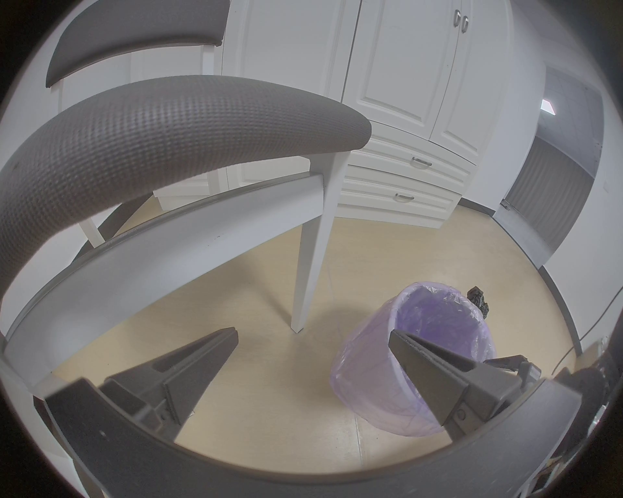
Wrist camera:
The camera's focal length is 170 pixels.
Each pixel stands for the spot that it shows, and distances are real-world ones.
### Please compute the straight-line distance between pixel (458, 224) and pixel (155, 251). Answer in a sentence.
The segment joining pixel (458, 224) and pixel (155, 251) has a length of 159.5cm.

### From where the camera sits, does pixel (358, 157) lie nearer than pixel (460, 256)? True or false?
true

### Tell me how far into the scene pixel (215, 325) sits, measured from the camera. Tell me briefly.
From the viewpoint of this photo, pixel (215, 325) is 37.7cm away.

### Is the separation between pixel (365, 312) and the camera under 20cm? True or false?
false

### Distance, pixel (365, 312) to pixel (157, 238)? Tell me briefly.
The estimated distance from pixel (157, 238) to pixel (365, 312) is 50.6cm.

### How far is pixel (460, 256) to pixel (358, 157)? Tell me briefly.
The Euclidean distance from pixel (460, 256) to pixel (358, 157) measures 78.4cm.

### Camera-to-pixel (157, 238) range? Tell me briefly.
From the viewpoint of this photo, pixel (157, 238) is 6.1cm away.

